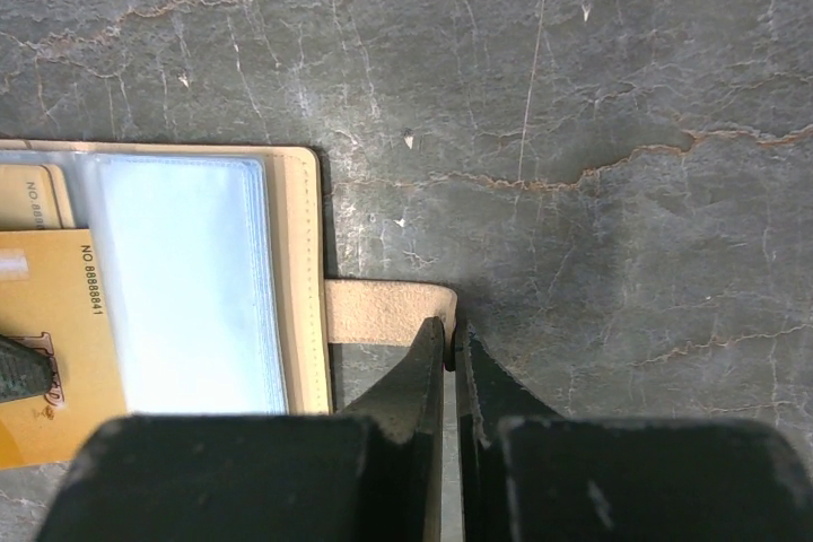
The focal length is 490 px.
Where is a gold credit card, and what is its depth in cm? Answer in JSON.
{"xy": [17, 194], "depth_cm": 16.0}
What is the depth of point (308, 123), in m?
0.144
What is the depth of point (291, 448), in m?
0.033
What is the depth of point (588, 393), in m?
0.153
